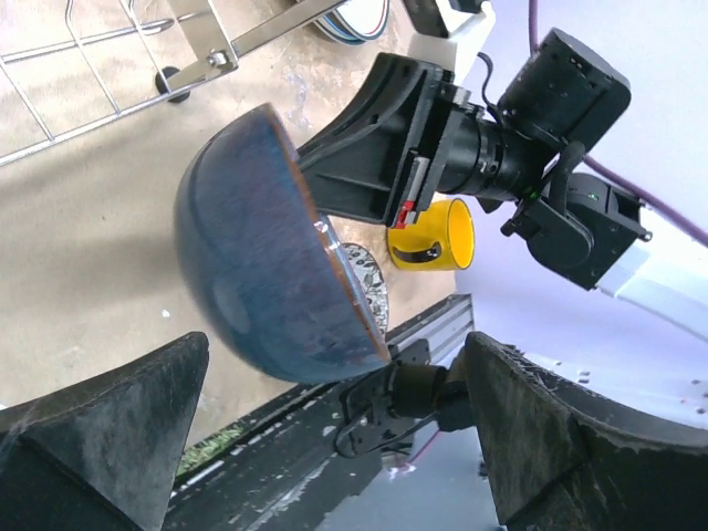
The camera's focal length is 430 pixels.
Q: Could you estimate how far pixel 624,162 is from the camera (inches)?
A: 23.7 inches.
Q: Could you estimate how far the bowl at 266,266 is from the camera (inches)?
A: 6.1 inches.
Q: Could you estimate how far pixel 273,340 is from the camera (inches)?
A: 6.4 inches.
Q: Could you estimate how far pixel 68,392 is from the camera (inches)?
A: 3.5 inches.
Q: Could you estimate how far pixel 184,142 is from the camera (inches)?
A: 12.2 inches.
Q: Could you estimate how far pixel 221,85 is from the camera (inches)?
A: 13.5 inches.
